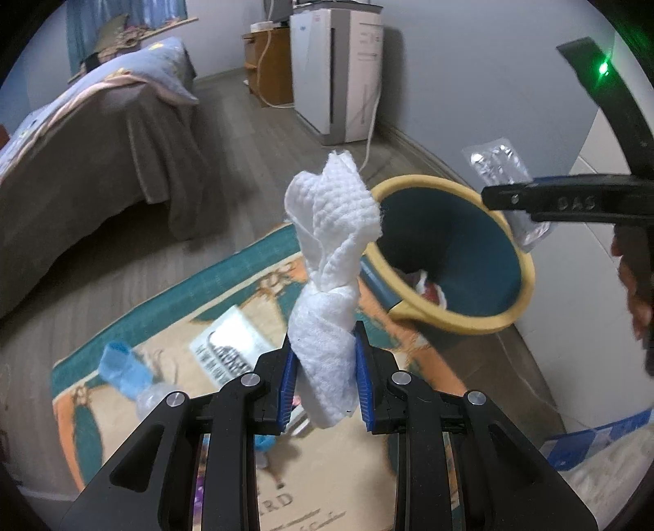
distant one of the spot at (309, 387), the spot at (178, 274): the spot at (178, 274)
dist the spot at (208, 81) to the spot at (216, 108): 1430 millimeters
the spot at (216, 108) depth: 1305 millimeters
